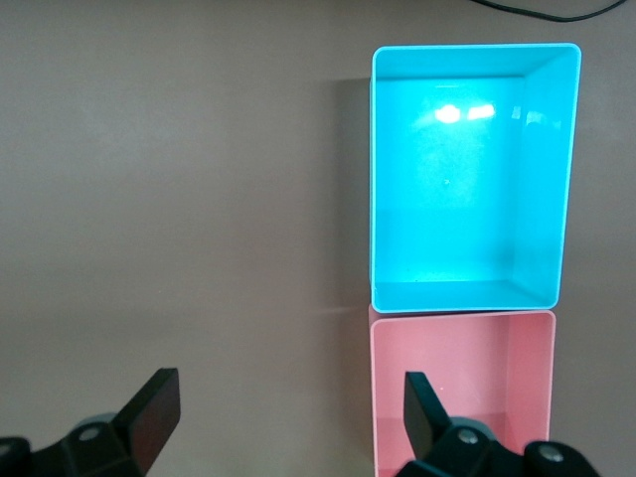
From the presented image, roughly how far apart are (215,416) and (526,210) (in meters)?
0.579

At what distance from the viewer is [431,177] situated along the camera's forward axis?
0.563 metres

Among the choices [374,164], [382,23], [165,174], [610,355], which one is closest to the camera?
[374,164]

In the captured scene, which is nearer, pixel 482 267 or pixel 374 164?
pixel 374 164

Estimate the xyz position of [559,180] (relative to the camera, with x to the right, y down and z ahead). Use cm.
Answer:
(29.8, -7.4, 47.4)

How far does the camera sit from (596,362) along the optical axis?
0.607m

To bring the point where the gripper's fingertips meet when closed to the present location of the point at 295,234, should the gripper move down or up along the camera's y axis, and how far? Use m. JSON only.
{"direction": "up", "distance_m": 0.069}

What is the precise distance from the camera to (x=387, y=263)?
585 mm

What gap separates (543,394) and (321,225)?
0.390 meters

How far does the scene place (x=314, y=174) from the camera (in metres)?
0.563

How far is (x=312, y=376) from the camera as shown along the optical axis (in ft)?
2.013

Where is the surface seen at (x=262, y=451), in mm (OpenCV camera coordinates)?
(-96, 352, 635)

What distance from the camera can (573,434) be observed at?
2.057ft

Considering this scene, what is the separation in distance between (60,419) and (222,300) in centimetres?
34.5

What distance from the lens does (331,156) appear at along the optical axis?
0.559 meters

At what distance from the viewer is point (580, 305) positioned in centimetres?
59.2

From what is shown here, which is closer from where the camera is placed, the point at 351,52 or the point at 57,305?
the point at 351,52

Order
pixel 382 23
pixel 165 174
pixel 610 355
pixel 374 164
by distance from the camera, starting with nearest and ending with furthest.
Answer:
pixel 374 164 < pixel 382 23 < pixel 165 174 < pixel 610 355

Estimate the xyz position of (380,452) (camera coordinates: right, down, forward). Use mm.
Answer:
(99, 353, 634)

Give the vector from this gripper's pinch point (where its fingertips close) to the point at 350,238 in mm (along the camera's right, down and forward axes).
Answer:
(56, -61, 414)

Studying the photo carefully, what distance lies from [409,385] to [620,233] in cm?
60.8

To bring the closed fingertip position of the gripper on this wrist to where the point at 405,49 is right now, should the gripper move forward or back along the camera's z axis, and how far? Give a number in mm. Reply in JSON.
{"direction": "forward", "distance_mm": 278}

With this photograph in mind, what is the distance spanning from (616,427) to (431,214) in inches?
18.62

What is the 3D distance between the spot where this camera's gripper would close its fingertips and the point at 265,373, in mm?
481

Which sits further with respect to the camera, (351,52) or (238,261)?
(238,261)

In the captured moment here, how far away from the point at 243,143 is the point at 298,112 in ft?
0.296

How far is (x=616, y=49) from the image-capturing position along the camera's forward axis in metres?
0.532
